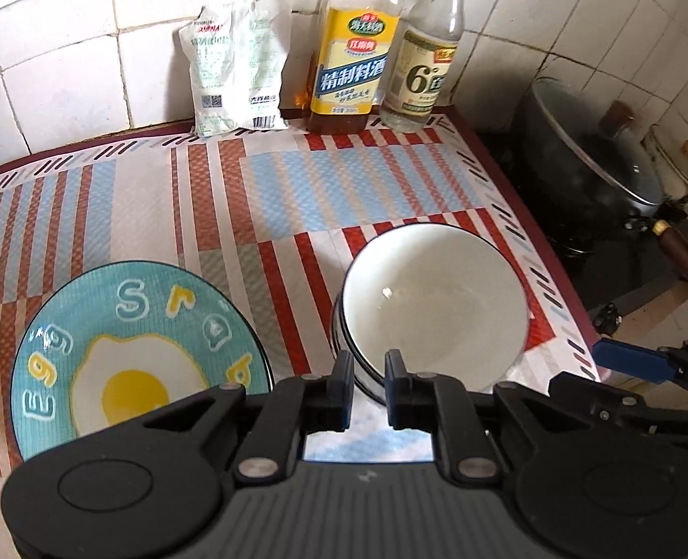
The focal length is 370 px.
The surface at column 536, row 427 lies at roughly 7 centimetres from the camera.
Measured in 3D, the distance from the surface at column 188, row 13 to the surface at column 626, row 3 is 67 centimetres.
The picture puts the surface at column 636, row 221 at a depth of 37 centimetres.
